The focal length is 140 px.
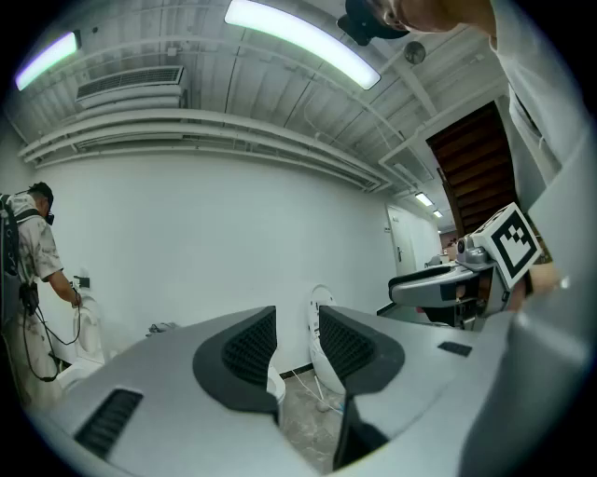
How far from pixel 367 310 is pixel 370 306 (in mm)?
94

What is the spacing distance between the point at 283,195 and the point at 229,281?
1129 mm

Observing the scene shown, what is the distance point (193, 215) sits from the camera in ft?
3.820

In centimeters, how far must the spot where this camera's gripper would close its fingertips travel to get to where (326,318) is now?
2.0

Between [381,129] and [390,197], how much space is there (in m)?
1.974

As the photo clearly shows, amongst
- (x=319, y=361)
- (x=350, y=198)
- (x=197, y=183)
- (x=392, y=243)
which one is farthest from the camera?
(x=392, y=243)

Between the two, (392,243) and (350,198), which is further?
(392,243)

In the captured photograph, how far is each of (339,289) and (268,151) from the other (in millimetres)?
1957

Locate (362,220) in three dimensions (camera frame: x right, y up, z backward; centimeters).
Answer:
(110.4, 29.5, -224.8)

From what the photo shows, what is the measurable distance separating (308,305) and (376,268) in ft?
4.546

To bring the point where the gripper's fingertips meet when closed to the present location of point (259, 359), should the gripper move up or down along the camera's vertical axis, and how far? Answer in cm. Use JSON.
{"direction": "down", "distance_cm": 3.8}

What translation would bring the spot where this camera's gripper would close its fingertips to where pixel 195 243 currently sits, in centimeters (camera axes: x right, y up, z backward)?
(-93.2, 0.0, -101.4)

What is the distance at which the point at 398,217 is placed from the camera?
2.959m

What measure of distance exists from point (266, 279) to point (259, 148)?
153.5 cm

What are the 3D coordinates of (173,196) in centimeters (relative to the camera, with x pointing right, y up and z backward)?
(-122.5, 41.3, -110.1)

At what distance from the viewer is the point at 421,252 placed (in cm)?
325.7

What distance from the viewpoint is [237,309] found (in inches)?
45.45

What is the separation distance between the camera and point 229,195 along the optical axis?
4.509 ft

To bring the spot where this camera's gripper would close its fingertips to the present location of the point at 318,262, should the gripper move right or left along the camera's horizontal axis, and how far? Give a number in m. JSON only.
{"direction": "right", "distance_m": 0.250}

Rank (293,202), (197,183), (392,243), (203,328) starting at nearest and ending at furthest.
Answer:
(203,328) → (197,183) → (293,202) → (392,243)

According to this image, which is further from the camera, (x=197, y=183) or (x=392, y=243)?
(x=392, y=243)

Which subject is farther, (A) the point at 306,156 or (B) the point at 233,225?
(A) the point at 306,156

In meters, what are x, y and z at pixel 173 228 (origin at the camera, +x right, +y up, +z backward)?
(-1.133, 0.084, -1.058)

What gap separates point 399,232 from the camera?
282.0 cm

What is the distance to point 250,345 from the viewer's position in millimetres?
78

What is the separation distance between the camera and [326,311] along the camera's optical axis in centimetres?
9.8

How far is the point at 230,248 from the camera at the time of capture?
1264mm
